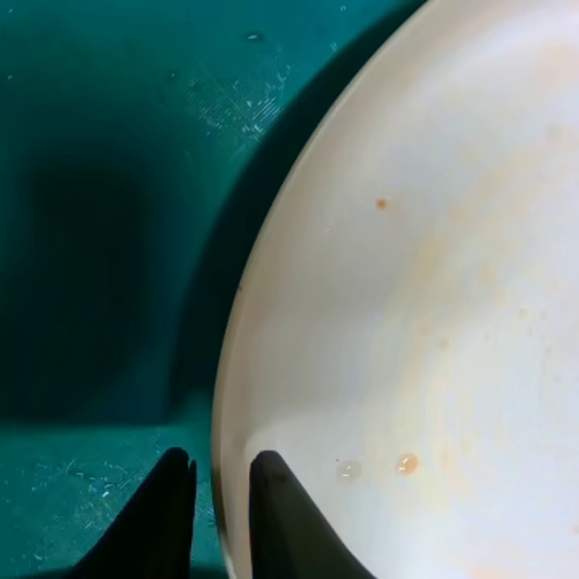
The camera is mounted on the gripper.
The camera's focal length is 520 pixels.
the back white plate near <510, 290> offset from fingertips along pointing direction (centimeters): 3.3
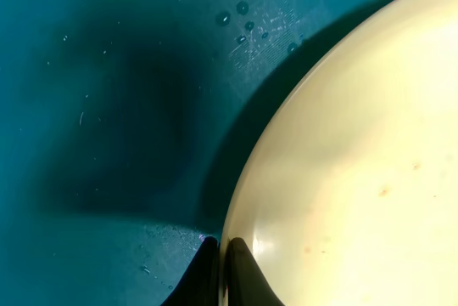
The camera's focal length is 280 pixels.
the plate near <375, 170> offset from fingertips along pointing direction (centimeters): 2.1
